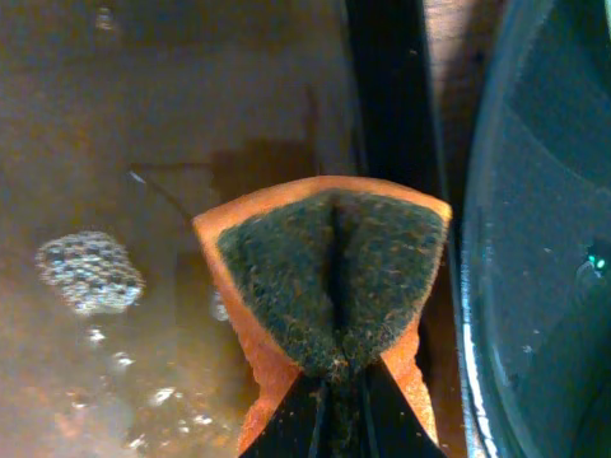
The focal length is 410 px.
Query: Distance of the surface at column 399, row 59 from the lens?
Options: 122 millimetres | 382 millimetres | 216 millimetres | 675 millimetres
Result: 122 millimetres
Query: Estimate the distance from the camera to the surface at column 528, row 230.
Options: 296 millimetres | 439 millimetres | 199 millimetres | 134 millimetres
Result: 134 millimetres
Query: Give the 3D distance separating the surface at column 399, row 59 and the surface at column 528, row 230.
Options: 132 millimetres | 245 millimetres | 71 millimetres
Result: 71 millimetres
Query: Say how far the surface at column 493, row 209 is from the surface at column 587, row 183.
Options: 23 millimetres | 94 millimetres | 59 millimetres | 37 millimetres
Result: 37 millimetres
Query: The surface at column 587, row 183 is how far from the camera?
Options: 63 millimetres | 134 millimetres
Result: 134 millimetres
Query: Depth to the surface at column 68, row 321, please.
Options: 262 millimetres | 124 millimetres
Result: 124 millimetres
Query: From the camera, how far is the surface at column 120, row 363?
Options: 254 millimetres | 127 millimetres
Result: 127 millimetres
